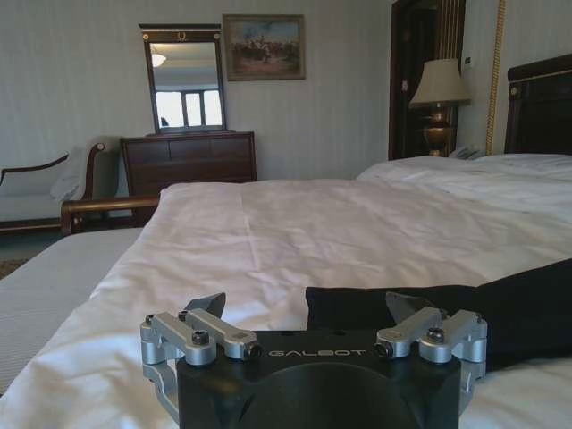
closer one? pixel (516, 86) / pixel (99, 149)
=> Pixel (516, 86)
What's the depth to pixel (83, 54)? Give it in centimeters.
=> About 319 centimetres
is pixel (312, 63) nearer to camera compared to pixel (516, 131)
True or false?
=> False
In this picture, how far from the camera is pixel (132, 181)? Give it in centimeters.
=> About 309 centimetres
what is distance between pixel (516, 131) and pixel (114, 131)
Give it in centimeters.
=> About 334 centimetres
